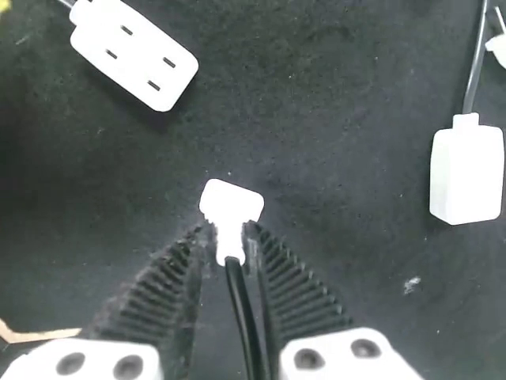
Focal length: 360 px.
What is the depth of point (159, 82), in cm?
16.4
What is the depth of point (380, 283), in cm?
21.6
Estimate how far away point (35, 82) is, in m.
0.171
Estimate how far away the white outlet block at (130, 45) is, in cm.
16.2
